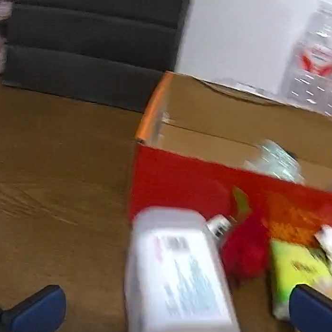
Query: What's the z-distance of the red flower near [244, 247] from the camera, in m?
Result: Looks like 0.196 meters.
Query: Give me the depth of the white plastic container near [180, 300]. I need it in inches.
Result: 5.3 inches, roughly.
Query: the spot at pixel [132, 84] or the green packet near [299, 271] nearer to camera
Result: the green packet near [299, 271]
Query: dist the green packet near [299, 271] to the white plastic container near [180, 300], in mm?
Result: I get 127 millimeters.
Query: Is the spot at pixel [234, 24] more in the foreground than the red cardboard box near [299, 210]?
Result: Nope.
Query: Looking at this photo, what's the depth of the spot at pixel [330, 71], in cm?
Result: Approximately 49.2 centimeters.
